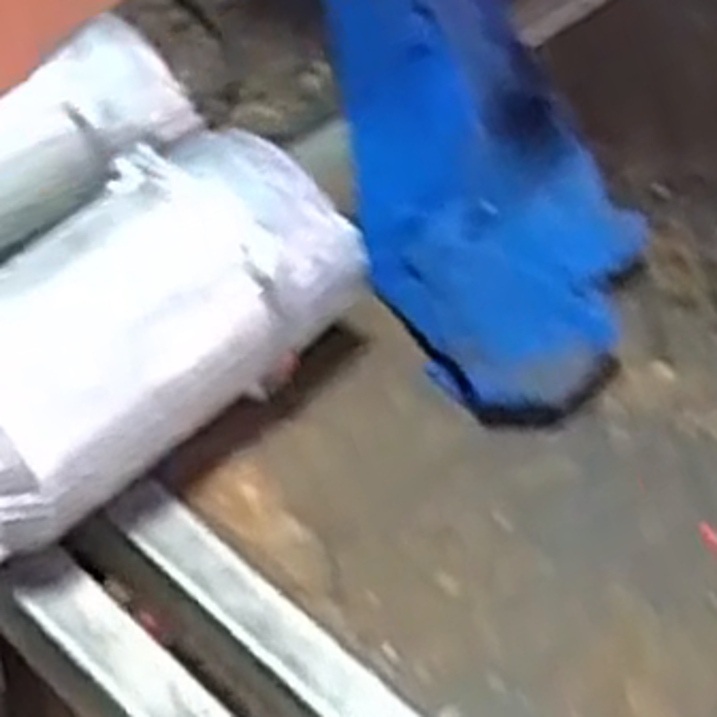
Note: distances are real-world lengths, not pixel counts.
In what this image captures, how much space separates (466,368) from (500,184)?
15.2cm

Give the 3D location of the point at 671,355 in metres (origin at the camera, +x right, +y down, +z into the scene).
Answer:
(0.180, -0.003, 0.889)

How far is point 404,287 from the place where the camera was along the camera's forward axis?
89.5cm

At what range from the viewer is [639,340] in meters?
0.889

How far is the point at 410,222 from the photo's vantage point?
3.037 feet

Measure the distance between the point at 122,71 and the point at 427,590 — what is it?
0.331m

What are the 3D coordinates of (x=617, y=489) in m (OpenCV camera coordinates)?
(0.135, 0.068, 0.811)

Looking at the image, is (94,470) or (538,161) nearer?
(94,470)

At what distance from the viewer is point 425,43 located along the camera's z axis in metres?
0.915

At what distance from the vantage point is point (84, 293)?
2.416 feet

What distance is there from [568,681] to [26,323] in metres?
0.312

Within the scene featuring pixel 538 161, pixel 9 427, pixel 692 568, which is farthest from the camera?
pixel 538 161

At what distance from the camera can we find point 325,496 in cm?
80.3

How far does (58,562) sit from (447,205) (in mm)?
330

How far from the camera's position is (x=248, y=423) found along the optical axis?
0.838m

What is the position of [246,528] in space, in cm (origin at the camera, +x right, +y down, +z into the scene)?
(-5.8, 8.8, 78.8)

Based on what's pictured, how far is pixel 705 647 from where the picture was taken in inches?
29.57

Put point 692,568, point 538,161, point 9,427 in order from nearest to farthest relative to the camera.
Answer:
point 9,427 < point 692,568 < point 538,161

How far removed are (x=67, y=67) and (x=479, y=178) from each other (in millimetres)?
277

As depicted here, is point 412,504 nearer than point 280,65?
Yes

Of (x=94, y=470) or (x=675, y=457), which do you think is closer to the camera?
(x=94, y=470)

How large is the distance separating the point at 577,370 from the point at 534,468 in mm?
63

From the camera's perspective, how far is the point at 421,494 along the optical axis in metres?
0.810
